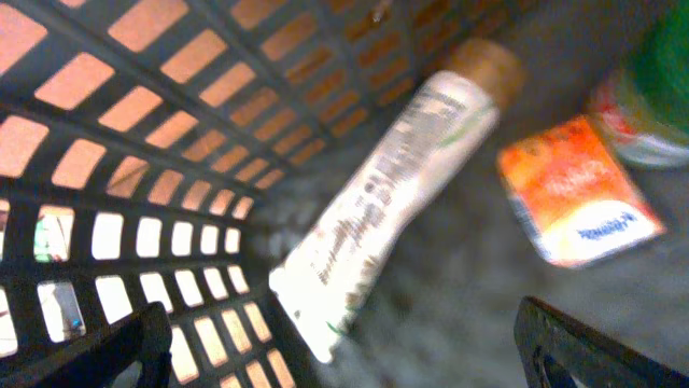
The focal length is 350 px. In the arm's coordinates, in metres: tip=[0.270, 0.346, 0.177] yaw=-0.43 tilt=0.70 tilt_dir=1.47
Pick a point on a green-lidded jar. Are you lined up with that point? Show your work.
Green-lidded jar: at (640, 101)
Where the gripper would land if it went straight down: (402, 287)
Gap right in the image ≈ 0.121 m
Gap up in the image ≈ 0.089 m
Image right, in the arm's axes = (cos(yaw), sin(yaw)) = (cos(-0.43), sin(-0.43)) = (0.909, -0.417)
Image up, in the arm's axes = (-sin(yaw), cos(yaw)) = (0.417, 0.909)
Move = gap right × image right + gap up × image up = 0.121 × (0.909, -0.417) + 0.089 × (0.417, 0.909) = (0.147, 0.030) m
Target = tip + move = (0.270, 0.346) + (0.147, 0.030) = (0.417, 0.376) m
Distance to move = √(0.147² + 0.030²) = 0.150 m
Lined up (within 0.02 m)? 0.150 ≥ 0.02, so no
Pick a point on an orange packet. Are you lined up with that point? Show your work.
Orange packet: at (587, 216)
Where the gripper would land if it went straight down: (402, 287)
Gap right in the image ≈ 0.106 m
Gap up in the image ≈ 0.041 m
Image right, in the arm's axes = (cos(yaw), sin(yaw)) = (cos(-0.43), sin(-0.43)) = (0.909, -0.417)
Image up, in the arm's axes = (-sin(yaw), cos(yaw)) = (0.417, 0.909)
Move = gap right × image right + gap up × image up = 0.106 × (0.909, -0.417) + 0.041 × (0.417, 0.909) = (0.113, -0.007) m
Target = tip + move = (0.270, 0.346) + (0.113, -0.007) = (0.383, 0.339) m
Distance to move = √(0.113² + (-0.007)²) = 0.113 m
Lined up (within 0.02 m)? 0.113 ≥ 0.02, so no
